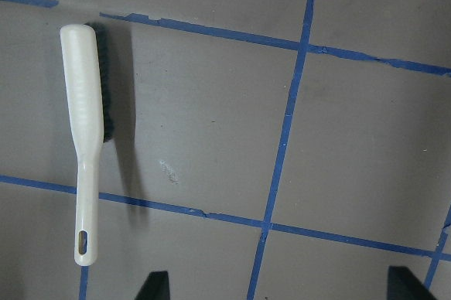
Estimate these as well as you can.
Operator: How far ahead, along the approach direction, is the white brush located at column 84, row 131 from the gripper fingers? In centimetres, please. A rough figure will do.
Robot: 27
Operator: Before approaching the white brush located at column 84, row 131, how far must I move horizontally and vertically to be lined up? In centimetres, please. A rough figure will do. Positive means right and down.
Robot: -21, -5
